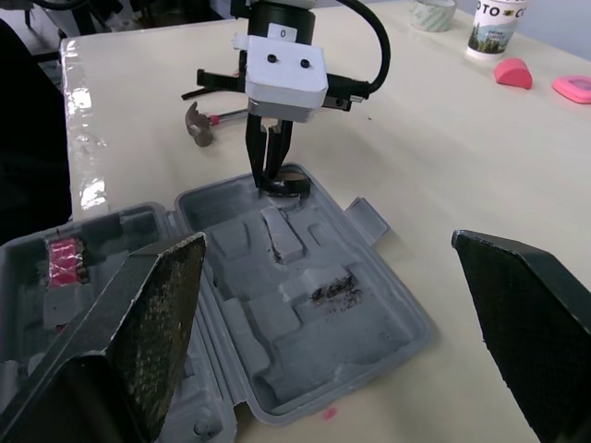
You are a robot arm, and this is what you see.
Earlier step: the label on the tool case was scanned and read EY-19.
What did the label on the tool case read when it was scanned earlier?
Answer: The label read EY-19.
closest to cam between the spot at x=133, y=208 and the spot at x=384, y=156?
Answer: The spot at x=133, y=208
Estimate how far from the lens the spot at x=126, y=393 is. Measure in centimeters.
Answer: 5.8cm
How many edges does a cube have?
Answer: A cube has 12 edges.
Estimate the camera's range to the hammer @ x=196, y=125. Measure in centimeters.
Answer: 39.8cm
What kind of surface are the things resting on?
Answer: A pale, cream-coloured tabletop
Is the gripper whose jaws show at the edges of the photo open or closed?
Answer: The gripper is open, with its two dark jaws spread wide apart.
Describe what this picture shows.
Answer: An open grey plastic case lies on a pale table, with a robot arm reaching into it and a hammer, a cup and some pink items nearby.
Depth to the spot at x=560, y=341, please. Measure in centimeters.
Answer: 6.2cm
